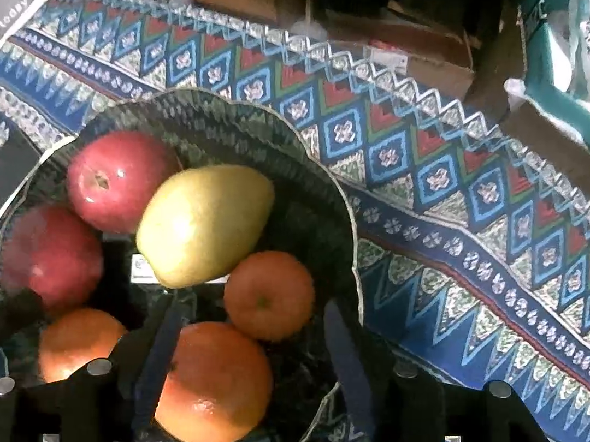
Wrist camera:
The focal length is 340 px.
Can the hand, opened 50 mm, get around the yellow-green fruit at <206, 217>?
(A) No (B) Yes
A

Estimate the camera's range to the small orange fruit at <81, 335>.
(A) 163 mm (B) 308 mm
A

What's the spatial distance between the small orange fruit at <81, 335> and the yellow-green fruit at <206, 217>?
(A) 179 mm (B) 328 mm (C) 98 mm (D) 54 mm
C

